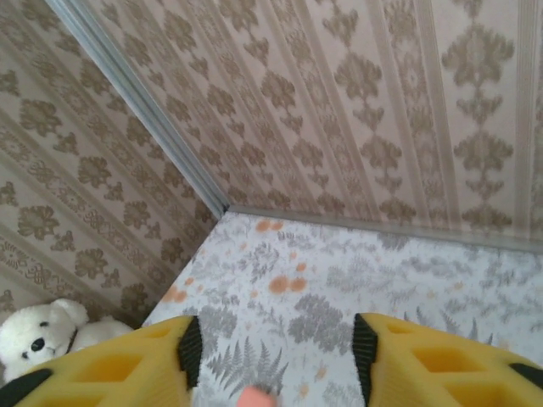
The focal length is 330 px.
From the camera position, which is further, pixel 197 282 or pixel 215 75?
pixel 197 282

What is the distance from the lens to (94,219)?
0.699 meters

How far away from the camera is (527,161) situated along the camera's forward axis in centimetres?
41.8

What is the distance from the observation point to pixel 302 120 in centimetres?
56.6

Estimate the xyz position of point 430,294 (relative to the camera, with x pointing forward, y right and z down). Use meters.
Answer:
(0.498, 0.237, 0.138)

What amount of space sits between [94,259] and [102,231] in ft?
0.201

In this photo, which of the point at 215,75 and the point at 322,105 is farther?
the point at 215,75

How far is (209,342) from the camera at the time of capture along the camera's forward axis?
613 millimetres

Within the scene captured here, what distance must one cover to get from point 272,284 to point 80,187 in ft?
1.437

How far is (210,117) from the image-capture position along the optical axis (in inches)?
27.17

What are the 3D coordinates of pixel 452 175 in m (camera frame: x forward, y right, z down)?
(0.494, 0.268, -0.041)

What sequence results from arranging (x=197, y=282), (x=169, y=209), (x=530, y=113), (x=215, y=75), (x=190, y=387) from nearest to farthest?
(x=190, y=387) < (x=530, y=113) < (x=215, y=75) < (x=197, y=282) < (x=169, y=209)

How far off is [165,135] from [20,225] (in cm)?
34.4

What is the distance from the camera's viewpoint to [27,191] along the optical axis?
0.605m

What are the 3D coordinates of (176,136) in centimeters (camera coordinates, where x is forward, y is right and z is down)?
(79.8, -23.6, -16.0)

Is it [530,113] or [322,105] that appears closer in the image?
[530,113]

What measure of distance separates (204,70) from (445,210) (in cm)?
48.6

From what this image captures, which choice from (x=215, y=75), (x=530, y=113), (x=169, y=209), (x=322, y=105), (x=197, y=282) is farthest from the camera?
(x=169, y=209)

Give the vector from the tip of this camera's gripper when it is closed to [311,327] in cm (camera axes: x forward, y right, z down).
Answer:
(45.2, 6.1, 17.0)

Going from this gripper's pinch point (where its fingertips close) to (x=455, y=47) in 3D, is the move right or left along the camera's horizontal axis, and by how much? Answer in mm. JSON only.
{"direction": "right", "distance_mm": 201}

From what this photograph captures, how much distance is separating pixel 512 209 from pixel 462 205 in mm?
66

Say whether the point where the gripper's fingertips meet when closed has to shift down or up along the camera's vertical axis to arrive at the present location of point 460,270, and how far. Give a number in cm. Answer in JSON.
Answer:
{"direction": "down", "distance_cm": 6.8}

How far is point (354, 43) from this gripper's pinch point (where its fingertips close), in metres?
0.417

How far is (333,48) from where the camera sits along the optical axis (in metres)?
0.439

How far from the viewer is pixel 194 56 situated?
57.9cm

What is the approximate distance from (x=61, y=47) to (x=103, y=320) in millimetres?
550

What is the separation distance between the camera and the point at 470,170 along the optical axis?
1.543 feet
